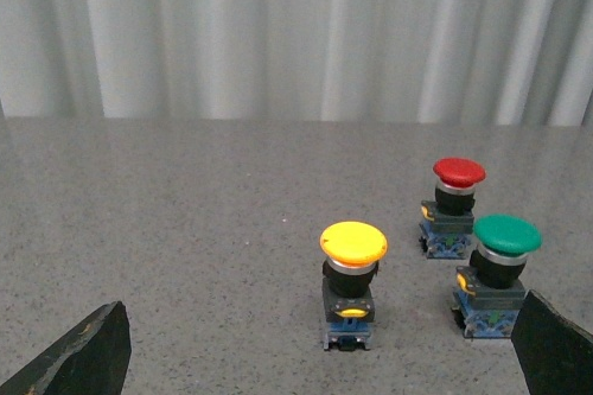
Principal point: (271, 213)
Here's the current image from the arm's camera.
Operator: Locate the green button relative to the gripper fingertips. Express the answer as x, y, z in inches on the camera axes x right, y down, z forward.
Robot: (5.2, -0.3, 7.0)
